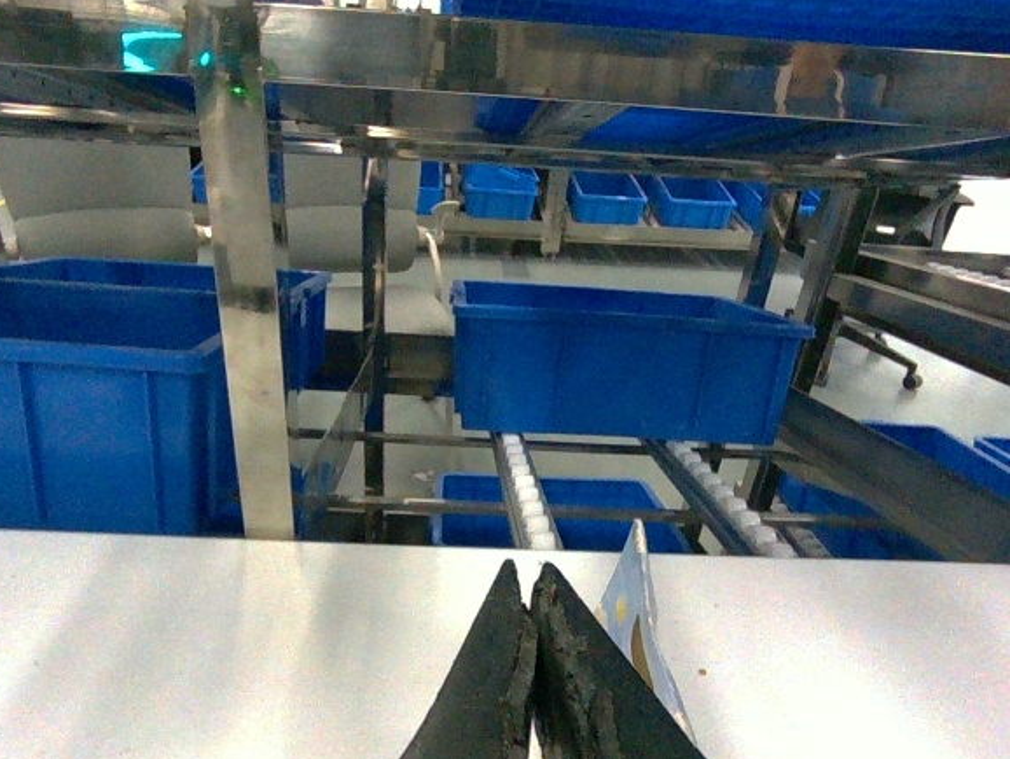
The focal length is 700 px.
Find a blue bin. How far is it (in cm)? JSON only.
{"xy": [581, 361], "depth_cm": 90.3}
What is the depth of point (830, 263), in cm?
107.3
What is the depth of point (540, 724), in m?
0.087
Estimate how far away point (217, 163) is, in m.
0.394
